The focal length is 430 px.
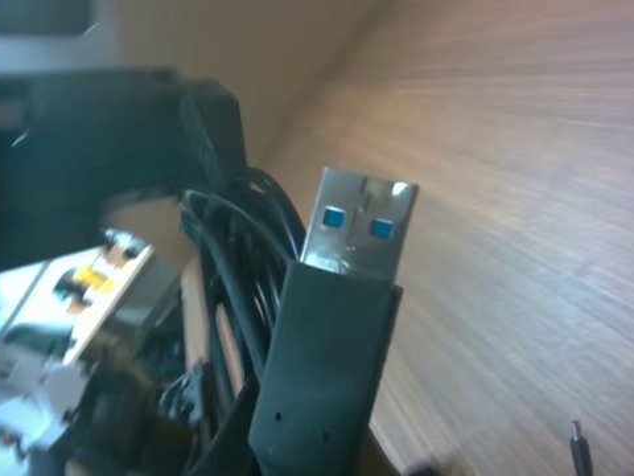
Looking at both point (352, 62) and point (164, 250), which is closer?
point (352, 62)

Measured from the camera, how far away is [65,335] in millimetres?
2181

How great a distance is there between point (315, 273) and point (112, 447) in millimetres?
412

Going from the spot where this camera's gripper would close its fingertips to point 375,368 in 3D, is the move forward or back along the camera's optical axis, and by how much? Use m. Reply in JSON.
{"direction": "back", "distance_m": 0.024}

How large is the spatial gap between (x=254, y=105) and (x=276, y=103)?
0.153 ft

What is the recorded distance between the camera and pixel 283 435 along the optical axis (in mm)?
69

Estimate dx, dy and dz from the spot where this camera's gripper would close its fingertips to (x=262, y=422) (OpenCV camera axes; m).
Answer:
(-0.005, -0.005, -0.026)

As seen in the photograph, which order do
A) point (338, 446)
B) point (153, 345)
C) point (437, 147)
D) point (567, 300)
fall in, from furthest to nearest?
point (153, 345)
point (437, 147)
point (567, 300)
point (338, 446)

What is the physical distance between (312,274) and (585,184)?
0.971 feet

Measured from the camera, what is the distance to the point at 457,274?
0.344 m

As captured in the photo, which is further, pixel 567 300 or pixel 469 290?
pixel 469 290

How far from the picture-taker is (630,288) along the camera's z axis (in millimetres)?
244

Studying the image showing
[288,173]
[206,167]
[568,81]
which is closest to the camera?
[206,167]

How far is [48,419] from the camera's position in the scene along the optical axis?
0.356 meters

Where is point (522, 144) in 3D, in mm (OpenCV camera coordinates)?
(172, -78, 364)

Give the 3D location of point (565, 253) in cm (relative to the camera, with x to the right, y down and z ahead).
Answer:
(16.3, 1.0, 28.5)

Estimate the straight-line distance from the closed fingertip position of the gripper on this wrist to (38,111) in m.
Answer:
0.119

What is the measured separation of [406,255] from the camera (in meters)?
0.403

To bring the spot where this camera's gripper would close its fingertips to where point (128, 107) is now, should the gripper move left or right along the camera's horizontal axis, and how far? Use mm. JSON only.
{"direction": "left", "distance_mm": 62}

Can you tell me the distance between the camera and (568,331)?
0.846 ft

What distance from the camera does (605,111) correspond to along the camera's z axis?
31.9cm

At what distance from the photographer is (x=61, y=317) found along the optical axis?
2.258m

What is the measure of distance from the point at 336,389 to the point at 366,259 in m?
0.022

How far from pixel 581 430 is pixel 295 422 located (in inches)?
8.77

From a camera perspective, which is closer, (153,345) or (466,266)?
(466,266)

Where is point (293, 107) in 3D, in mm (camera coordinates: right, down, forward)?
(-49, -273, 899)

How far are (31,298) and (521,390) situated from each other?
8.595 feet
